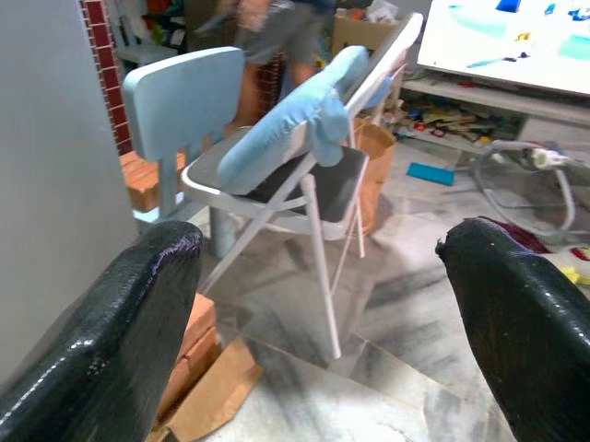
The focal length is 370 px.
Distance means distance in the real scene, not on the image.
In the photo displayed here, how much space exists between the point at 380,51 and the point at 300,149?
0.749 feet

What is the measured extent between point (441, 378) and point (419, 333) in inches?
5.08

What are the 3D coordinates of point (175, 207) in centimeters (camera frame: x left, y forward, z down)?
(29.4, 91.0, -2.0)

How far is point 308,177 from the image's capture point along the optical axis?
2.216 feet

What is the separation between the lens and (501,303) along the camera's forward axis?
0.074 meters

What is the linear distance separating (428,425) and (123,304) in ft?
3.108

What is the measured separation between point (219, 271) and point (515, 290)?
2.746 feet

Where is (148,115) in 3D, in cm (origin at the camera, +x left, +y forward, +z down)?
(28.0, 70.7, -19.2)

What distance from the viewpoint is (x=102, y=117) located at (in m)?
0.544

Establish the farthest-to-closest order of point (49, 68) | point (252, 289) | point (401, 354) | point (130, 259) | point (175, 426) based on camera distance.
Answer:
point (252, 289)
point (401, 354)
point (175, 426)
point (49, 68)
point (130, 259)

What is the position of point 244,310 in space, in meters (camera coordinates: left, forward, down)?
(0.143, 1.042, 0.267)

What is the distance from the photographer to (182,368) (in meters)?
0.770

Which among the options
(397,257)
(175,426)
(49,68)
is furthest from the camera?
(397,257)

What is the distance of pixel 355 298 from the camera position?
1.101 m

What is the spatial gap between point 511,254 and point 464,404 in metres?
0.973

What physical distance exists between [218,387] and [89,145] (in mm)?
564

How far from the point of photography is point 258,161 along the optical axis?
0.633 m

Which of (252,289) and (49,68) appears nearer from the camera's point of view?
(49,68)

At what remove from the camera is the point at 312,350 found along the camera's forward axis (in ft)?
3.127

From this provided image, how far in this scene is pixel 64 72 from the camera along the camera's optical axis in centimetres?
47.3

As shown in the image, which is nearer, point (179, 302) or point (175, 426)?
point (179, 302)

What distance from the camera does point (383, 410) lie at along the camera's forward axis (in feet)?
2.769

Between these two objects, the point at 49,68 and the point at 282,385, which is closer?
the point at 49,68
